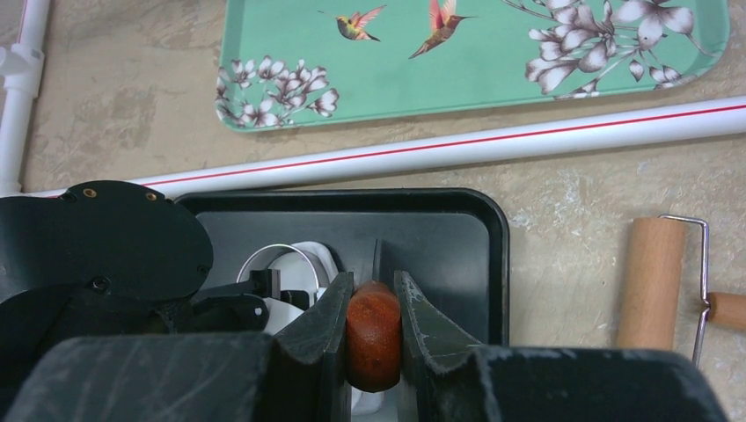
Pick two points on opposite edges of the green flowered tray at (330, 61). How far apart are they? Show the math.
Real size ~ 44.0 cm
Edges: (220, 65), (713, 65)
Size in pixels = 713 - 220 = 493 px
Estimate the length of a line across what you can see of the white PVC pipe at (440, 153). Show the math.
Real size ~ 2.4 cm
Edges: (438, 137), (442, 166)
Size in pixels = sqrt((442 - 438)**2 + (166 - 137)**2) = 29 px
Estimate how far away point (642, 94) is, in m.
0.295
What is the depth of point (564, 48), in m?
0.317
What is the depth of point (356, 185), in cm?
35.6
